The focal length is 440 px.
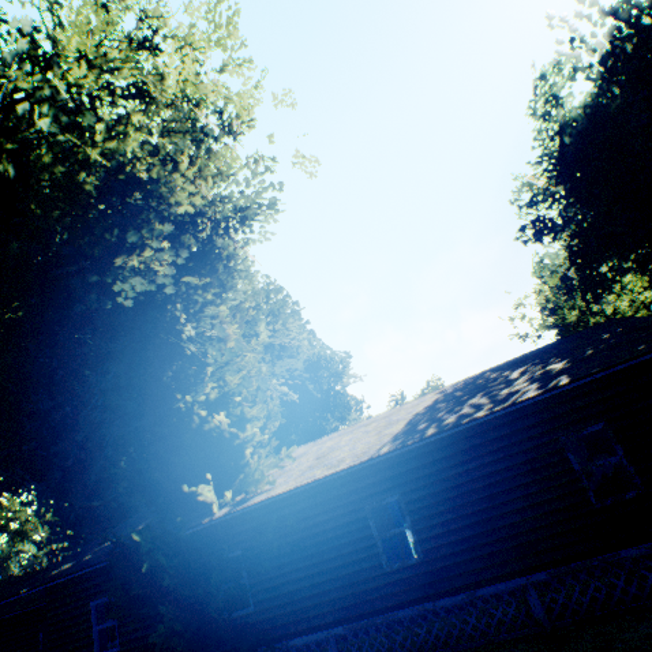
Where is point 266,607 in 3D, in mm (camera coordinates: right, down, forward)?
(-1611, 7643, 11410)

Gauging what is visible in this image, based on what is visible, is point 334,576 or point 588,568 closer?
point 588,568

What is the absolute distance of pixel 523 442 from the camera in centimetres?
1017

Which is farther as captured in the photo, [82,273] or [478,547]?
[82,273]

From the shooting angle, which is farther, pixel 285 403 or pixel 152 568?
pixel 285 403

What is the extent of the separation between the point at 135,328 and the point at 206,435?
3941 mm

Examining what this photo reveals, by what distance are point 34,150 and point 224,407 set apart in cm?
969

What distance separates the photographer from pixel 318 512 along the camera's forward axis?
38.1ft

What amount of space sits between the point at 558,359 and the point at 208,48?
1750 centimetres

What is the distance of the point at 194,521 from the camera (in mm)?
12034

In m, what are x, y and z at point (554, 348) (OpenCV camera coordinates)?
(7.24, 0.75, 13.86)

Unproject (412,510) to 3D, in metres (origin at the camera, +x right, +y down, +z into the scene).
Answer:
(2.16, 4.64, 10.68)

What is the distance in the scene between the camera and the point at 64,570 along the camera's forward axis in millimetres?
13571

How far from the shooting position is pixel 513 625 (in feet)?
32.6

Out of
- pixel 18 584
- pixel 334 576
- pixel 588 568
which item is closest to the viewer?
pixel 588 568

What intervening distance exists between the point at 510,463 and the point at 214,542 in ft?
28.3

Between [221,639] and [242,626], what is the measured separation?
676 millimetres

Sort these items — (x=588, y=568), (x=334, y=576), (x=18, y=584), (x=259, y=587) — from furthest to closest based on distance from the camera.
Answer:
(x=18, y=584) > (x=259, y=587) > (x=334, y=576) > (x=588, y=568)

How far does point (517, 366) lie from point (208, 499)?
33.4 ft

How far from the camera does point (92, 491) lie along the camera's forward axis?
15993mm

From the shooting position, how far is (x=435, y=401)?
13921 mm

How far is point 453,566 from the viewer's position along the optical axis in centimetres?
995

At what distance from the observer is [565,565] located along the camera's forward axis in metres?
9.14
